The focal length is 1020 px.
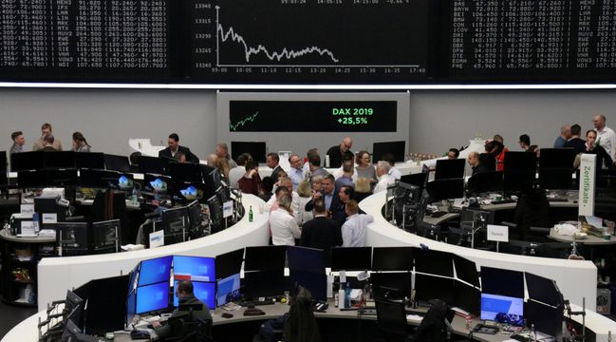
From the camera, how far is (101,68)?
1782cm

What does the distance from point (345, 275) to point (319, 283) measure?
0.30 metres

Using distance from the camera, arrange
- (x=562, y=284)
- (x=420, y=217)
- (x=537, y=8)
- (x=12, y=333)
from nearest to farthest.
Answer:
1. (x=12, y=333)
2. (x=562, y=284)
3. (x=420, y=217)
4. (x=537, y=8)

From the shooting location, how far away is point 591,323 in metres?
8.54

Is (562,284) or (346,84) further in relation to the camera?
(346,84)

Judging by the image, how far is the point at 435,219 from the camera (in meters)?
13.7

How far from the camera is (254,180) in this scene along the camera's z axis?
47.0 ft

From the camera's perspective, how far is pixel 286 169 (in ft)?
50.8

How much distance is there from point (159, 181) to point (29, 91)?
199 inches

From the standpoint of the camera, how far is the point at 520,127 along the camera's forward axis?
59.8ft

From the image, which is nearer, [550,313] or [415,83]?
[550,313]

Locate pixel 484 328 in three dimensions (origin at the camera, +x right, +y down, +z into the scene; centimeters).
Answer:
(155, 138, 899)

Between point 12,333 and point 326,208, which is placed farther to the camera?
point 326,208

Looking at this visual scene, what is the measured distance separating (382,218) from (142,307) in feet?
12.7

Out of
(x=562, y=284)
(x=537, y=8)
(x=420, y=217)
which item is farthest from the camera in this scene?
(x=537, y=8)

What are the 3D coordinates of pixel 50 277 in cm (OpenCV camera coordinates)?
(-246, 102, 977)

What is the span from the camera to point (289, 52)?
1769 cm

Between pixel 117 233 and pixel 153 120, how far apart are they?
7519 mm

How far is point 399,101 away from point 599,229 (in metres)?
5.90

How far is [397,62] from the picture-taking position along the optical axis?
17.7 meters

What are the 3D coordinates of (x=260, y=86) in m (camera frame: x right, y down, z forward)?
(-0.83, -1.47, 17.92)

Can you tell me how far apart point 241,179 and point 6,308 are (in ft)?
12.3

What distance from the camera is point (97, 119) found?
18294mm
